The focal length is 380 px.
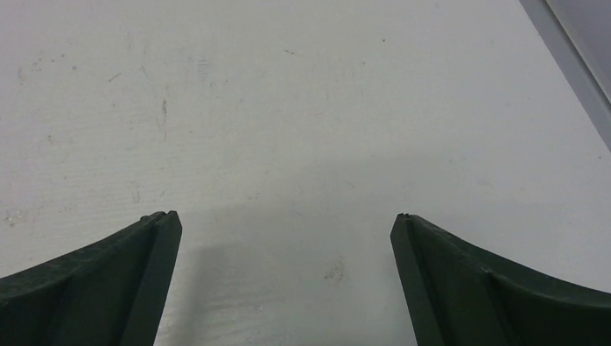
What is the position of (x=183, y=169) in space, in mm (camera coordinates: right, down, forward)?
(-67, -2, 206)

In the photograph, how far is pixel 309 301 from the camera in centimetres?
18.1

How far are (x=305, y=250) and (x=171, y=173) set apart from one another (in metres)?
0.083

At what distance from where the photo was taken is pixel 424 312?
0.391ft

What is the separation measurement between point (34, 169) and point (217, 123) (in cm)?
10.0

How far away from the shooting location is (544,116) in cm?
24.8

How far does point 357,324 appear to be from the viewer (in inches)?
7.03

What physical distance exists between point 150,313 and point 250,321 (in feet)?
0.204

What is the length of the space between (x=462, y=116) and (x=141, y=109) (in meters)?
0.197

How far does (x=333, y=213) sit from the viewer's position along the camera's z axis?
0.203 metres

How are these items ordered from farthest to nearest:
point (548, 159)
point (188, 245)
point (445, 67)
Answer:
point (445, 67) > point (548, 159) > point (188, 245)

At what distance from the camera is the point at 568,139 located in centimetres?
24.2

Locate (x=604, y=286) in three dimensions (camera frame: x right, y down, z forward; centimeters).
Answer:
(15.5, 5.9, 20.0)

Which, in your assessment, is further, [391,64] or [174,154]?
[391,64]

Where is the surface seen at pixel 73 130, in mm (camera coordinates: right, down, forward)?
(-131, -24, 210)

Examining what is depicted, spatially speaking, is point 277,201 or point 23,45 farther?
point 23,45

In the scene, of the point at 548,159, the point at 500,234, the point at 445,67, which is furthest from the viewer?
the point at 445,67

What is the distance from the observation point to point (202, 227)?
19.2 centimetres

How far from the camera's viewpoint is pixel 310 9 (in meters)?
0.273

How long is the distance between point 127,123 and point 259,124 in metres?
0.076

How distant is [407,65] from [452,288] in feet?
0.626

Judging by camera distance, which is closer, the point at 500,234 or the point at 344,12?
the point at 500,234

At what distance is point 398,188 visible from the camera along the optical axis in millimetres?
214
